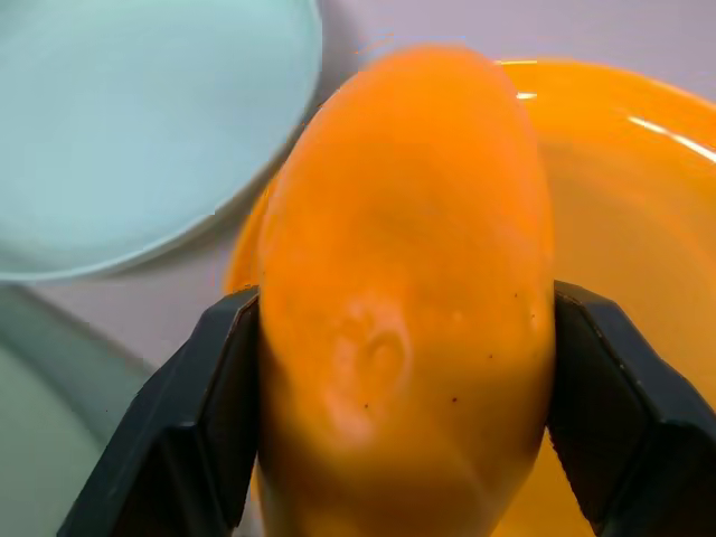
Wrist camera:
What's the distance between the point at (x=630, y=462) and the point at (x=467, y=270), in cm? Digits only.
3.5
Find a yellow oval fruit and give the pixel.
(x=408, y=291)
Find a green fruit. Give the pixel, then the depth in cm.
Not in this picture
